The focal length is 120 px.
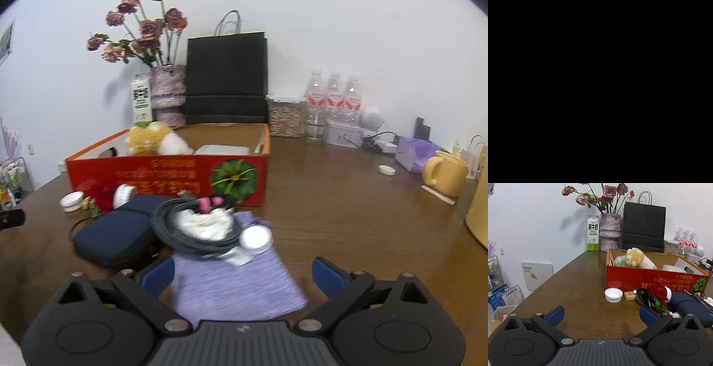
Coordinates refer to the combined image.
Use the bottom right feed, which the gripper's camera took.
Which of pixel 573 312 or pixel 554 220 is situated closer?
pixel 573 312

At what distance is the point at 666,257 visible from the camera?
46.5 centimetres

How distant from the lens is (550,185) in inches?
27.94

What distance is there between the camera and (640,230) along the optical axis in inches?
25.29

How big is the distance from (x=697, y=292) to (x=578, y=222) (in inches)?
32.64

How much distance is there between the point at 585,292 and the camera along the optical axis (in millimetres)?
303

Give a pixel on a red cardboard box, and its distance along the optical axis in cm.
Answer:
(650, 279), 27.2 cm

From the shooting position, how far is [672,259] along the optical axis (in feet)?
1.534

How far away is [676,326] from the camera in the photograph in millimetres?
78

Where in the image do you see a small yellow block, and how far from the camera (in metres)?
(630, 295), 0.270 metres

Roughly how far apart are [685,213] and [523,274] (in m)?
1.603

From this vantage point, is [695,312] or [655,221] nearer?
[695,312]

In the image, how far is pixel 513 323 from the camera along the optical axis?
0.072 meters

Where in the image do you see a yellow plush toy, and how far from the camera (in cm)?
(636, 258), 37.2 cm

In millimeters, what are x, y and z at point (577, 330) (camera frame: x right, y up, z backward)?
(-41, -98, -187)

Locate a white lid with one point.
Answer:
[613,295]

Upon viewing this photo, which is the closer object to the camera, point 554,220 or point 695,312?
point 695,312

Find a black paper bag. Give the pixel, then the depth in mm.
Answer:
(644, 227), 631 mm

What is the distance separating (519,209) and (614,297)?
1.230m

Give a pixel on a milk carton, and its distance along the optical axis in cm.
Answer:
(593,232), 71.8 cm

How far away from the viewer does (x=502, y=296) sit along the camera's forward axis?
945 millimetres

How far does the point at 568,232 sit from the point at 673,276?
2.627 feet

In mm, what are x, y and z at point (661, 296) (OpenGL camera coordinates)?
(131, -47, -226)
